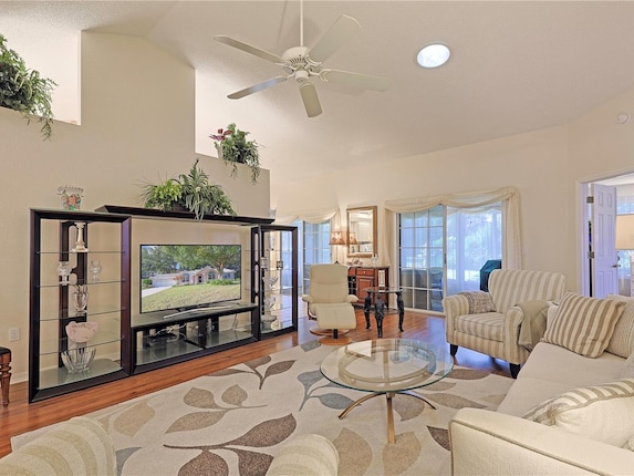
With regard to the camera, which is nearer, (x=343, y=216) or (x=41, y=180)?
(x=41, y=180)

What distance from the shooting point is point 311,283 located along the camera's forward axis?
5047 millimetres

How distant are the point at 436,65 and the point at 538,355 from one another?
315cm

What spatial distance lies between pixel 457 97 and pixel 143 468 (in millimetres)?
4830

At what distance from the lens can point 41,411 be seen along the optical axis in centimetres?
253

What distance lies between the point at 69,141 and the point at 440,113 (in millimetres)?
4496

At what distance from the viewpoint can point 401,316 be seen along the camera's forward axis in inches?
192

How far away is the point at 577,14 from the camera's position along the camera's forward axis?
9.96 ft

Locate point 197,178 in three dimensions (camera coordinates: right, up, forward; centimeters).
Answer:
(-137, 68, 392)

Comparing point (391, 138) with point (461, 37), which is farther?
point (391, 138)

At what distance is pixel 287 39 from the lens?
147 inches

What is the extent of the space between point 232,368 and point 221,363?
0.79 ft

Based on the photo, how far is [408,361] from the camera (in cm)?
247

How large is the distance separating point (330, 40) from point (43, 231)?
10.2 feet

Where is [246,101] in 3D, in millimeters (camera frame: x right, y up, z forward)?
(-1060, 2046, 5128)

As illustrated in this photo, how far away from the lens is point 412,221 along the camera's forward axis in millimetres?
6387

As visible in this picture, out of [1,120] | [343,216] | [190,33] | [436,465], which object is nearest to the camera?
[436,465]

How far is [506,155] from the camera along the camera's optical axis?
17.1ft

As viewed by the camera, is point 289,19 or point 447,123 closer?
point 289,19

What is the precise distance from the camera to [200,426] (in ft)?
7.46

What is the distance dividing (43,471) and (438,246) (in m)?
5.87

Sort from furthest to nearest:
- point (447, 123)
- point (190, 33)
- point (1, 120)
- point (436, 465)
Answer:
point (447, 123), point (190, 33), point (1, 120), point (436, 465)

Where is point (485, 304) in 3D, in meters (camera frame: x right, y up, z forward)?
(1.82, -0.73, 3.72)
